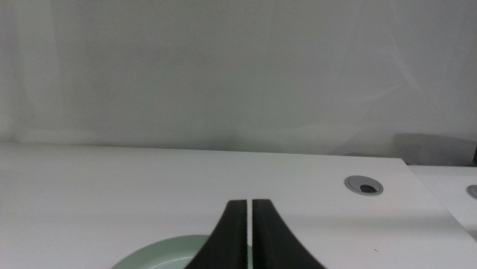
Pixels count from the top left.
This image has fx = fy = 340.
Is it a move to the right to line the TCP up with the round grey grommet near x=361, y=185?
Yep.
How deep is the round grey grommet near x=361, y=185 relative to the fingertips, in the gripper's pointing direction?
0.364 m.
